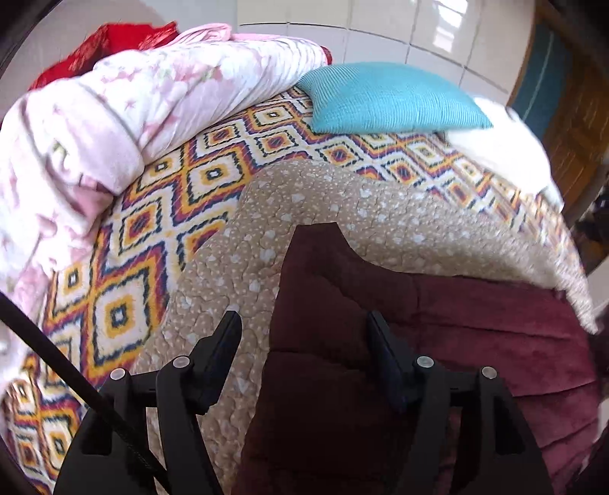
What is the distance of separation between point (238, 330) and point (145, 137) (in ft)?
1.13

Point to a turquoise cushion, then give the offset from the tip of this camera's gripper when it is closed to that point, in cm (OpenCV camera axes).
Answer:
[388, 99], offset (16.8, -33.7, 23.3)

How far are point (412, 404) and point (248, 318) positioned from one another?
0.583 ft

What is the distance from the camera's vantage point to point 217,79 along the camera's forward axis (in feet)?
1.07

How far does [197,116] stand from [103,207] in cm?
22.8

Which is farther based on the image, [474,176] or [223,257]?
[474,176]

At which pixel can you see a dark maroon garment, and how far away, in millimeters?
(336, 323), 110 millimeters

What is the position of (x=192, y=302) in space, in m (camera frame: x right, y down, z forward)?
(-0.112, 0.049, 0.215)

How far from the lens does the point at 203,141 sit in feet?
1.32

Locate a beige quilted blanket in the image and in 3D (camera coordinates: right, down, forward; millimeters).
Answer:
(305, 198), at (3, -74, 309)

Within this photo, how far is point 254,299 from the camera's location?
0.739ft

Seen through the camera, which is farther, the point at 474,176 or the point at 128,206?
the point at 474,176

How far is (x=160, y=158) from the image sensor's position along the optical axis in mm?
367

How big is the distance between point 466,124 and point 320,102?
1.108 feet

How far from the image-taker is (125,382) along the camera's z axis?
5.6 centimetres

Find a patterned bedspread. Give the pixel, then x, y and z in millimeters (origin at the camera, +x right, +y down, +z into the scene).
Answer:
(126, 267), at (-225, 17, 236)

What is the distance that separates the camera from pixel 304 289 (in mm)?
121

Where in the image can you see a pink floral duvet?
[114,114]

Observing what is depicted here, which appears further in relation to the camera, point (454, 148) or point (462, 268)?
point (454, 148)

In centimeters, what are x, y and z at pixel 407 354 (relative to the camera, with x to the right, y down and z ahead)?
(4.2, 4.0, 8.0)

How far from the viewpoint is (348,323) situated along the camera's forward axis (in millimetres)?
111

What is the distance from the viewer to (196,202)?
30.5 cm
